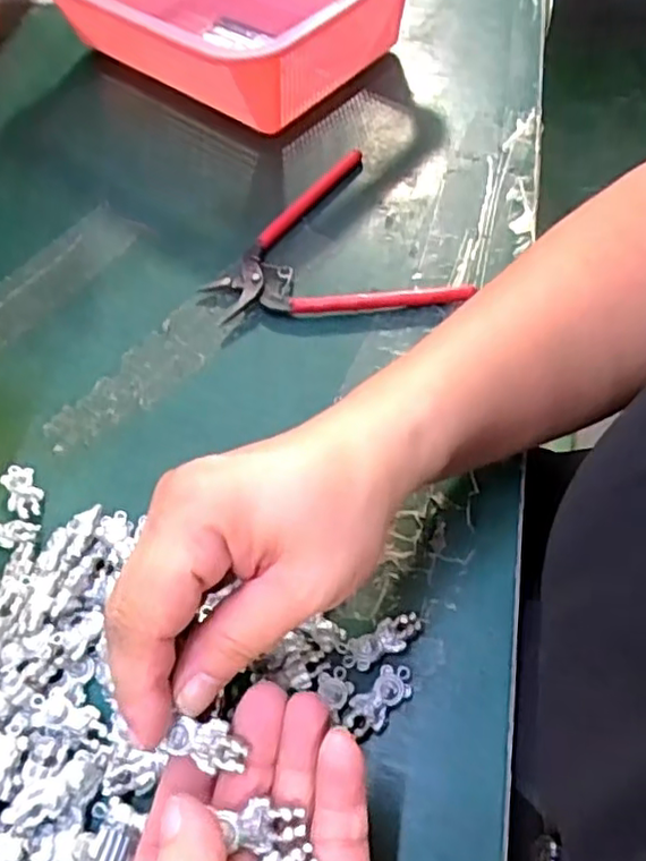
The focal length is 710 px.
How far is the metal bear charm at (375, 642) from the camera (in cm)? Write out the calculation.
Edge pixels: (340, 663), (420, 621)
True size parallel to the image plane ≈ 3.7 cm
Size in pixels = √((420 - 340)² + (663 - 621)²) = 90 px
Distance from the camera = focal length × true size / size in pixels = 710 × 3.7 / 90 = 29.2 cm
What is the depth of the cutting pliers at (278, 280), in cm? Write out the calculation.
Edge pixels: (200, 291), (362, 154)
True size parallel to the image plane ≈ 12.2 cm
Size in pixels = √((362 - 200)² + (291 - 154)²) = 212 px
Distance from the camera = focal length × true size / size in pixels = 710 × 12.2 / 212 = 40.9 cm
